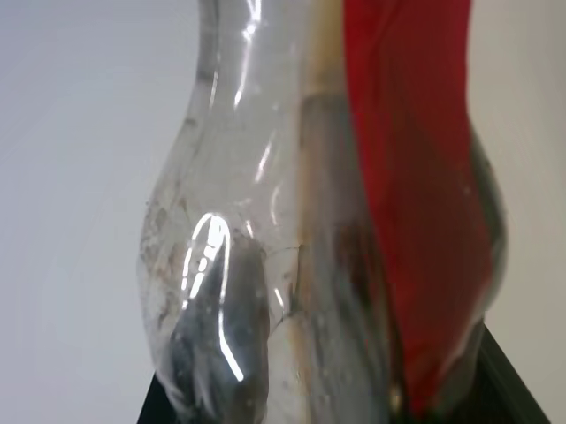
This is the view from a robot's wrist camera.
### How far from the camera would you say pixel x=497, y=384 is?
65 mm

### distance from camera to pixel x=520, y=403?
65 mm

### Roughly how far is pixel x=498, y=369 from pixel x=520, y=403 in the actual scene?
6 mm

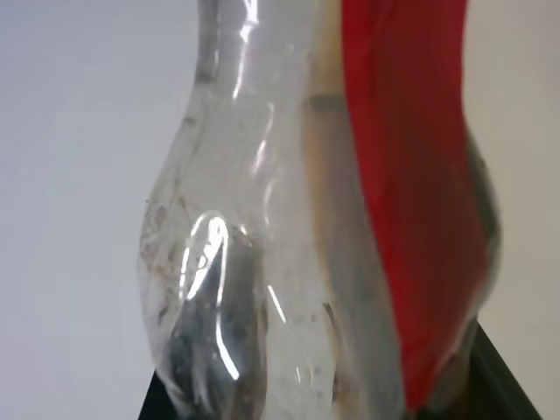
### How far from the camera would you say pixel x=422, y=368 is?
107 mm

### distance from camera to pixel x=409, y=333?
113 mm

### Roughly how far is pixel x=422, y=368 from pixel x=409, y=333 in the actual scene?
11 mm

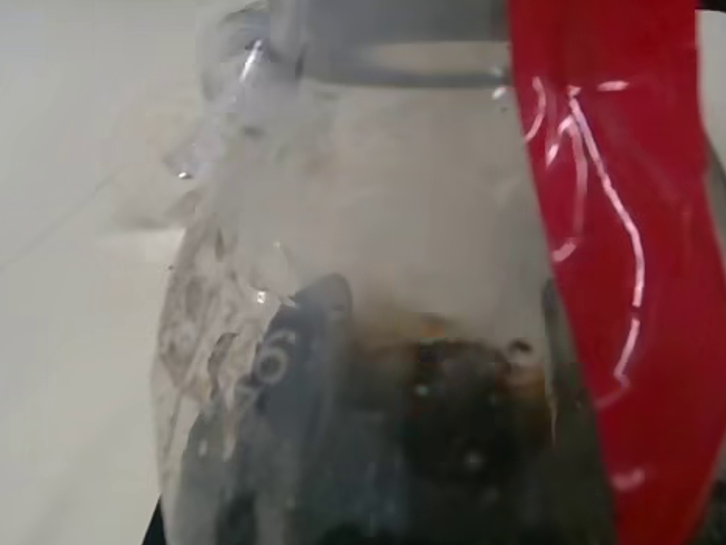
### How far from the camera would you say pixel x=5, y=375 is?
246 mm

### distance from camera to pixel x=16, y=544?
192 mm

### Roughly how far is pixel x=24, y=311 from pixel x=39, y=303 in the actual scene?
7 mm

